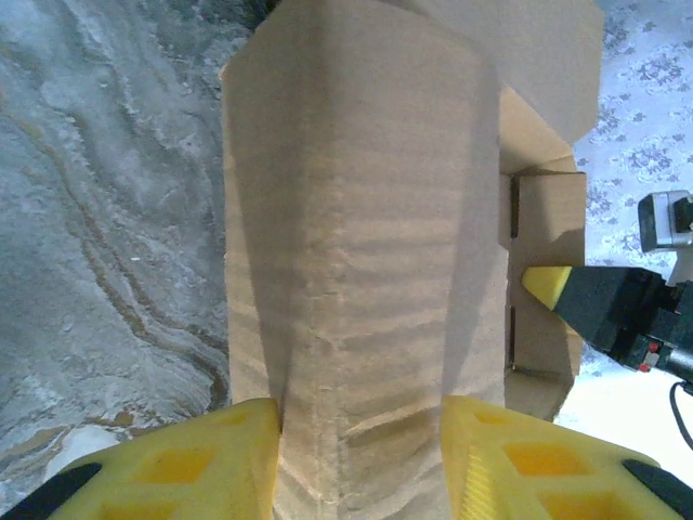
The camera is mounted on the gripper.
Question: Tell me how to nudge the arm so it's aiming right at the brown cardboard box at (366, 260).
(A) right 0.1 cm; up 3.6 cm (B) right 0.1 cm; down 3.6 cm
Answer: (A) right 0.1 cm; up 3.6 cm

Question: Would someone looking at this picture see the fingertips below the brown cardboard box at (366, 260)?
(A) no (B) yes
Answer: (B) yes

